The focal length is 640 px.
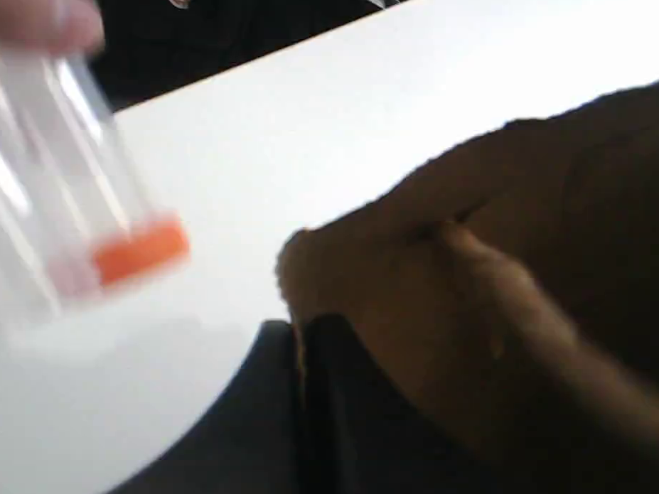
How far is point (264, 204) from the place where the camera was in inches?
15.02

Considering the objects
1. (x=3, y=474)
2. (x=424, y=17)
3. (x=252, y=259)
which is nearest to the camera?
(x=3, y=474)

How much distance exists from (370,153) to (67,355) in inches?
8.78

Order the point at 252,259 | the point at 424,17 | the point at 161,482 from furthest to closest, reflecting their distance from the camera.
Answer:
the point at 424,17 → the point at 252,259 → the point at 161,482

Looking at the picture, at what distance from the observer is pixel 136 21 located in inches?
42.08

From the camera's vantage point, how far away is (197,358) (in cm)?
33.1

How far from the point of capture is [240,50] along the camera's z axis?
1.173 m

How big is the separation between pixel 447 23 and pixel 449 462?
0.480 metres

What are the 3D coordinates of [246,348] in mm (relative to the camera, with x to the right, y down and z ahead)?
(-44, 54, 341)

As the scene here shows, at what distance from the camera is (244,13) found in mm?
1172

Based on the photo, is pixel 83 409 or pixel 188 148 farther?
pixel 188 148

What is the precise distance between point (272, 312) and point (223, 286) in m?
0.031

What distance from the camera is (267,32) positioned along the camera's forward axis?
1.191 m

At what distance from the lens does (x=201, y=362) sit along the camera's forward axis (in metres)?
0.331

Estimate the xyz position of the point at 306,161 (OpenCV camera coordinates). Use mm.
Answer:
(-15, -54, 404)

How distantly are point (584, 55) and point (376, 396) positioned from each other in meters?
0.519

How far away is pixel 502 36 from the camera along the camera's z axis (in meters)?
0.514

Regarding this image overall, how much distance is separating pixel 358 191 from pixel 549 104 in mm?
188

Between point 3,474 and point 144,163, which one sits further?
point 144,163

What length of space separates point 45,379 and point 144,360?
1.84 inches

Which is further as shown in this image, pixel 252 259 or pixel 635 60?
pixel 635 60

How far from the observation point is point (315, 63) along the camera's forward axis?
1.454 ft

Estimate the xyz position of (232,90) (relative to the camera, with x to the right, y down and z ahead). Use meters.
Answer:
(-0.064, -0.102, 0.411)
